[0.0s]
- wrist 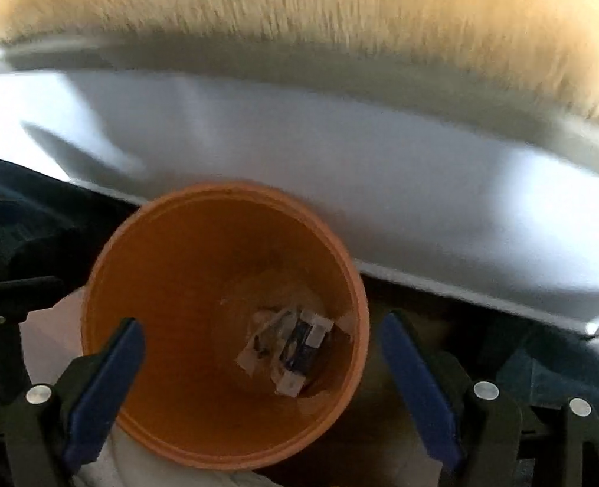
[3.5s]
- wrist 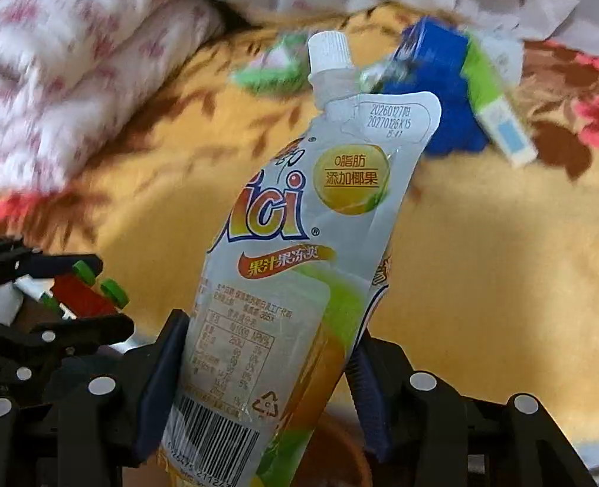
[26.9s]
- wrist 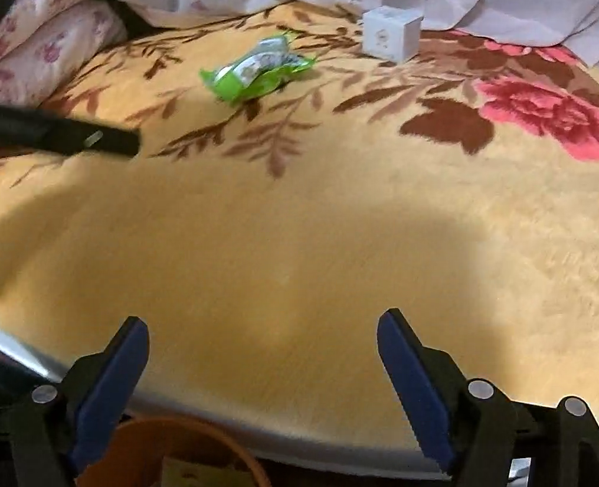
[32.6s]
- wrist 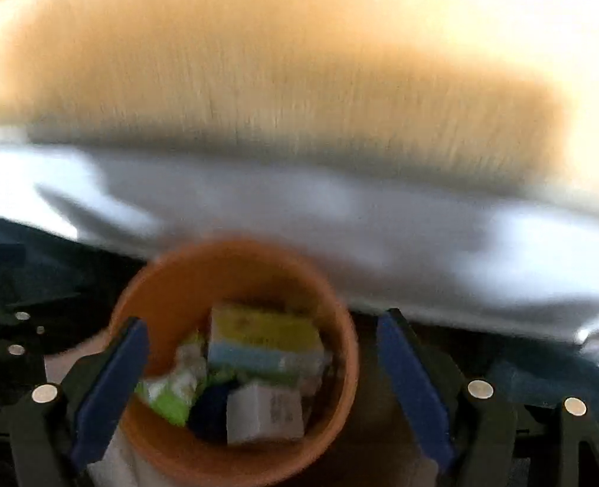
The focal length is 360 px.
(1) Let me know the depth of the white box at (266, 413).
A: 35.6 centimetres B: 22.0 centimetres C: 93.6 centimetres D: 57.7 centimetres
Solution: A
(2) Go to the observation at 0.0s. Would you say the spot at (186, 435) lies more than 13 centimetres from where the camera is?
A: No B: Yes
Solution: B
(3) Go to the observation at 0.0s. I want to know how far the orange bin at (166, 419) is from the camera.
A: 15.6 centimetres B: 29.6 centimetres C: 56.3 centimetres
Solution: B
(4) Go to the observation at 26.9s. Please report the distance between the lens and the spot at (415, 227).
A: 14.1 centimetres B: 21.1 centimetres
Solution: B
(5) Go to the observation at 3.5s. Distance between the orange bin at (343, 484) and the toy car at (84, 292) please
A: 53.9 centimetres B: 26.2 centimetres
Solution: A
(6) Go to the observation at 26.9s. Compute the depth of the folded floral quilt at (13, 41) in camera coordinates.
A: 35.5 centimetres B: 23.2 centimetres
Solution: A
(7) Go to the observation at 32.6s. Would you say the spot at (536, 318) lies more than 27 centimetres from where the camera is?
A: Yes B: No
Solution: A
